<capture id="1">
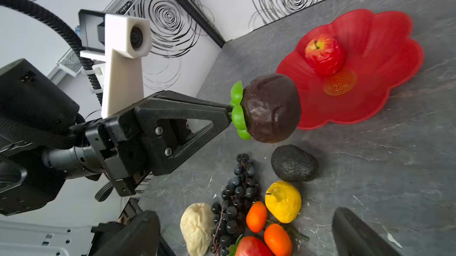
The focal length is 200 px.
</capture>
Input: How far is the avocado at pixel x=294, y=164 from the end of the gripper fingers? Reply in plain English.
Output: From the end effector fingertips to the avocado at pixel x=294, y=164 it is 22.3 cm.
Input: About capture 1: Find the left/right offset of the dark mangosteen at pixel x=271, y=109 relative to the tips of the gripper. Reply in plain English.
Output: The lateral move that lines the hand up with the dark mangosteen at pixel x=271, y=109 is 2.3 cm right.
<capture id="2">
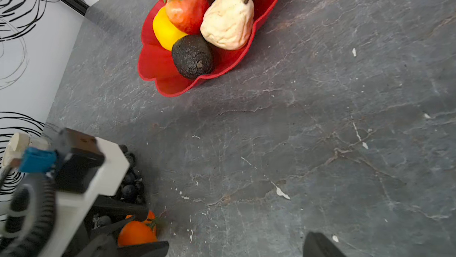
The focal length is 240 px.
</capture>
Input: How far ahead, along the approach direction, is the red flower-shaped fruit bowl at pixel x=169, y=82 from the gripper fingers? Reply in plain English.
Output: Along the tool axis, the red flower-shaped fruit bowl at pixel x=169, y=82 sits beyond the tool tip by 26.4 cm.
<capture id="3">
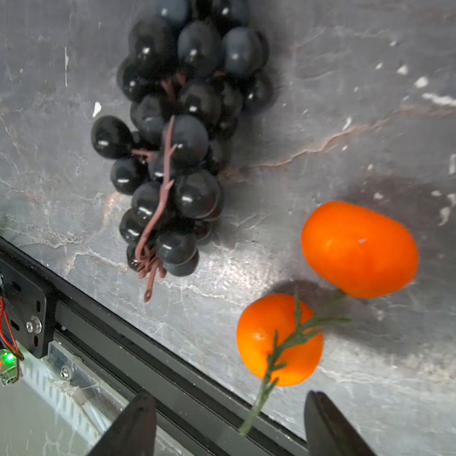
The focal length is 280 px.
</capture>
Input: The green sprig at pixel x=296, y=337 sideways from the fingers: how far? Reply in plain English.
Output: Laterally, the green sprig at pixel x=296, y=337 lies away from the gripper tips by 3.1 cm right.
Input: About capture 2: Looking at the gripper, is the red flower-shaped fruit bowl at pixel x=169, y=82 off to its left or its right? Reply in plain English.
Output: Relative to my fingers, the red flower-shaped fruit bowl at pixel x=169, y=82 is on my left.
